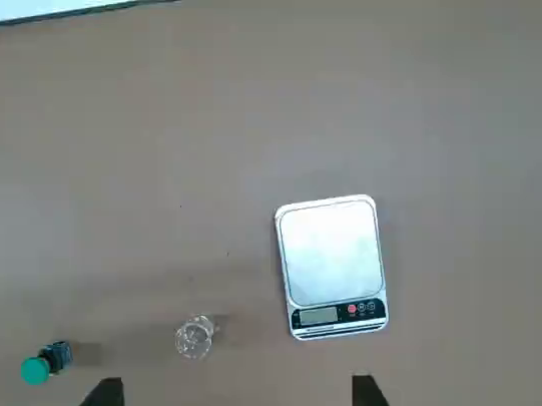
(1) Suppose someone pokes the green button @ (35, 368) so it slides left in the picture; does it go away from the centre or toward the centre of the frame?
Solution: Away from the centre.
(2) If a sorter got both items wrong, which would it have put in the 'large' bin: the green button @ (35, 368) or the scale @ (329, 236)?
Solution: The green button.
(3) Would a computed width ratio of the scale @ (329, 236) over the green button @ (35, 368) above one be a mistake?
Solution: No.
